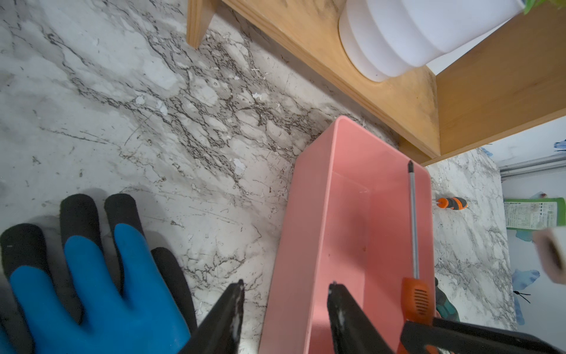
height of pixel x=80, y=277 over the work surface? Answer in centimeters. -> 2.9 cm.
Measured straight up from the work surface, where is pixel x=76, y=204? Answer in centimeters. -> 1.7 cm.
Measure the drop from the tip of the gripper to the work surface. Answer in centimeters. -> 11.8 cm.
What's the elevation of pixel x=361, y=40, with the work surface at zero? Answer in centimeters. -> 10.0 cm.
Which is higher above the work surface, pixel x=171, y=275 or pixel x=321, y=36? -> Pixel x=321, y=36.
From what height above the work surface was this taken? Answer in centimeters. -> 21.0 cm.
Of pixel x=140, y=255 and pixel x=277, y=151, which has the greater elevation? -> Pixel x=140, y=255.
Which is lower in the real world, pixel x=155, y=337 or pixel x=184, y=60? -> Pixel x=184, y=60.
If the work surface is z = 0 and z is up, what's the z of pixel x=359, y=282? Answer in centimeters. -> 1.6 cm.
